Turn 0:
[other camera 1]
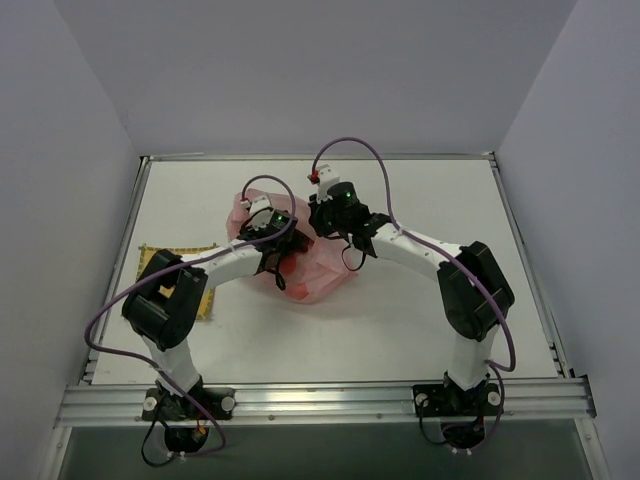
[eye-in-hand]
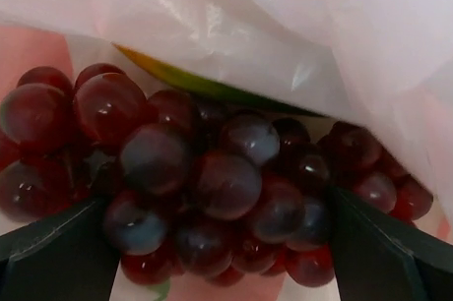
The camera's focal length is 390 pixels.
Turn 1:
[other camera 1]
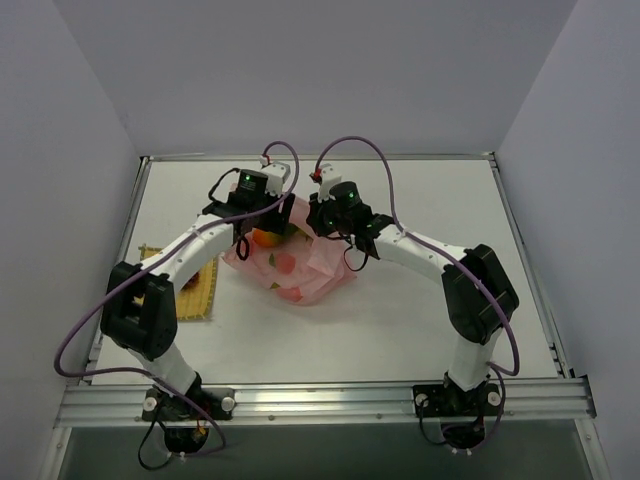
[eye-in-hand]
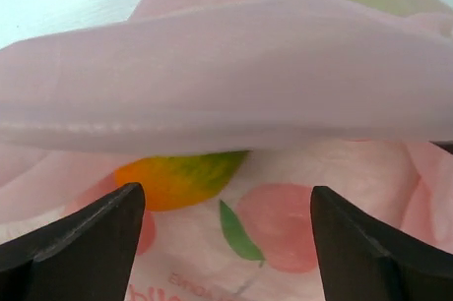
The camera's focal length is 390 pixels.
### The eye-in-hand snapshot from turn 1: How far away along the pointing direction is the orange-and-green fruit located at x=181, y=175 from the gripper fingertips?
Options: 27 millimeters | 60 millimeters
60 millimeters

